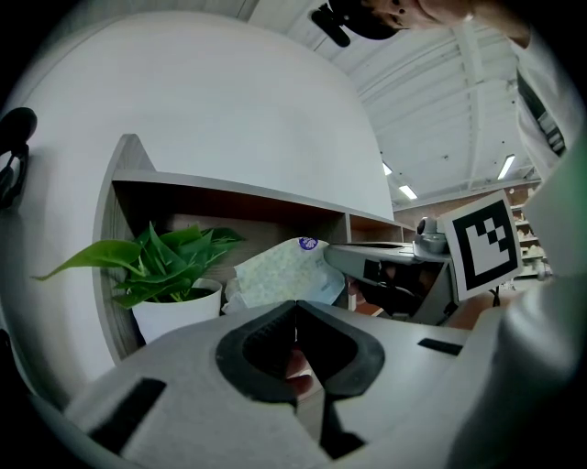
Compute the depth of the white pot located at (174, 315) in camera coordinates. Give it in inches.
3.3 in

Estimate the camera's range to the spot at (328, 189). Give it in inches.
15.6 in

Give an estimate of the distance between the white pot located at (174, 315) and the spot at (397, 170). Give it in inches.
146.0 in

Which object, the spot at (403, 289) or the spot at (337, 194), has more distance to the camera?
the spot at (337, 194)

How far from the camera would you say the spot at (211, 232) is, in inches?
4.8 in

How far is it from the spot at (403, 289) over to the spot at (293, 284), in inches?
4.7 in

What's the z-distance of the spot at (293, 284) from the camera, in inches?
6.6 in

